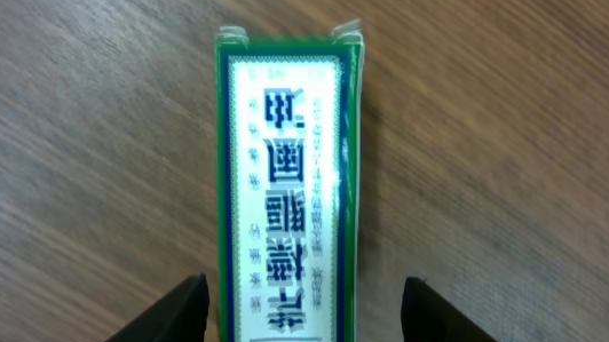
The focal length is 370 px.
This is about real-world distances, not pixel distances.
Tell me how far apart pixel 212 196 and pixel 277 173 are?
0.116 ft

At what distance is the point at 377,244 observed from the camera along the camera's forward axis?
0.11 metres

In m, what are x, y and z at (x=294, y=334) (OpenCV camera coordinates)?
(-0.002, 0.036, 0.083)

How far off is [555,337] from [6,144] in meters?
0.17

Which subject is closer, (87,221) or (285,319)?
(285,319)

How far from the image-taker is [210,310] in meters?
0.11

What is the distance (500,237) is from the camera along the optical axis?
0.12m

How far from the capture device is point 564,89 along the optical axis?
113mm

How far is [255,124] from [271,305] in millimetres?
40

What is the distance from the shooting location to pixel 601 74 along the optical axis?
11.4 centimetres

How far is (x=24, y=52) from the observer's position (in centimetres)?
10.0

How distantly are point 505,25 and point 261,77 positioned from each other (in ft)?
0.27

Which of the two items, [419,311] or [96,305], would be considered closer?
[419,311]

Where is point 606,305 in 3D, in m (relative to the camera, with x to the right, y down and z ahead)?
(0.097, 0.043, 0.119)

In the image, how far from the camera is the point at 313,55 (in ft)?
0.25

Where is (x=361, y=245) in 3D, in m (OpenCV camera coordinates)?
(0.017, 0.022, 0.111)

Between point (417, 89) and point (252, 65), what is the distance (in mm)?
55

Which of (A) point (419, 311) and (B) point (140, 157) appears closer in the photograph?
(A) point (419, 311)

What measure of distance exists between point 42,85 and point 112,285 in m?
0.06

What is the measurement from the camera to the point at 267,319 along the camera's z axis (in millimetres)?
82

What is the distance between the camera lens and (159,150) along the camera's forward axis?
0.344 ft
